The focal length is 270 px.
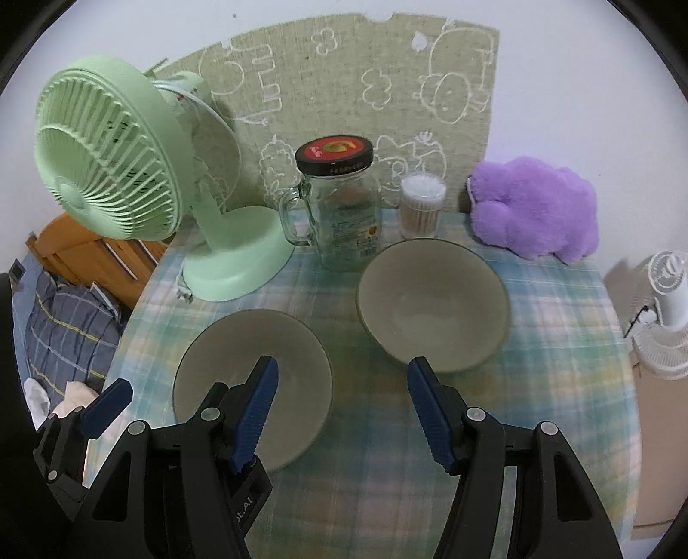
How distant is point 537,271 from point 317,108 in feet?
1.16

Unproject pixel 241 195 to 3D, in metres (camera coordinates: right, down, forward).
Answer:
(-0.164, -0.160, 0.389)

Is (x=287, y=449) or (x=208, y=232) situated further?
(x=208, y=232)

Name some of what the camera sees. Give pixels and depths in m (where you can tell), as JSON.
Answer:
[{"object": "cotton-swab tub", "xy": [422, 207], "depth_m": 0.280}, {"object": "white fan", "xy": [662, 310]}, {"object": "deeper bowl", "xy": [432, 301], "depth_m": 0.238}, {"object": "black lid", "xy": [335, 167], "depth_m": 0.202}, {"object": "purple plush", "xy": [538, 211], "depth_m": 0.249}, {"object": "wide bowl", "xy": [241, 357], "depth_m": 0.207}]

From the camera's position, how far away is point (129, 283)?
0.61m

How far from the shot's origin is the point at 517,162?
257 millimetres

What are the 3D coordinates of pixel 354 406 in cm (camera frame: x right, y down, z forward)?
(1.1, 9.9, 21.9)

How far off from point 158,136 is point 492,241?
35.9 cm

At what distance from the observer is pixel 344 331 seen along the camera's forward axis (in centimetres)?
26.4

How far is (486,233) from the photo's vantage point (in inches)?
11.50

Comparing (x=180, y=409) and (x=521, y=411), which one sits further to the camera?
(x=521, y=411)

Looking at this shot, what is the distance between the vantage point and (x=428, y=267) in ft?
0.77

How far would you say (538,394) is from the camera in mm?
195

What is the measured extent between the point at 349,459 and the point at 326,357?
9.8cm

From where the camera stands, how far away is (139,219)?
0.16 meters

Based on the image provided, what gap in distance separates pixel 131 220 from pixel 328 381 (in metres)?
0.20

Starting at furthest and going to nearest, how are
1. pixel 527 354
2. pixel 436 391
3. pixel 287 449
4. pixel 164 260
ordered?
pixel 164 260 → pixel 527 354 → pixel 287 449 → pixel 436 391

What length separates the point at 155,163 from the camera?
0.13m
